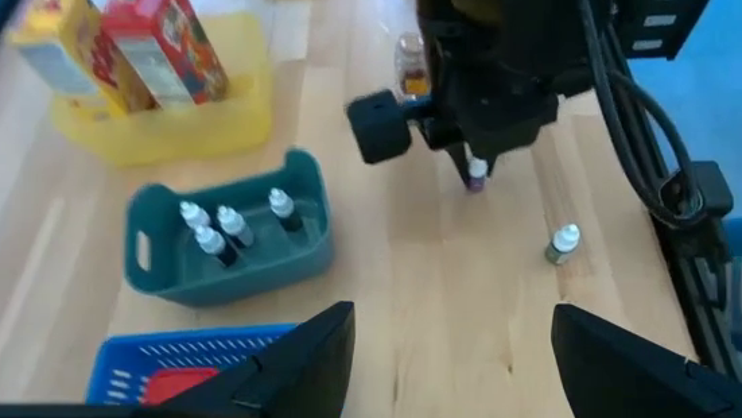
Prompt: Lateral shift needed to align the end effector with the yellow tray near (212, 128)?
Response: 19.8 centimeters left.

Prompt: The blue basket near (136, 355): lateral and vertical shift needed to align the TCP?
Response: 20.6 centimeters left and 12.2 centimeters down, then it's aligned.

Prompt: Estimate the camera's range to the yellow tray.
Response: 40.5 centimeters or so.

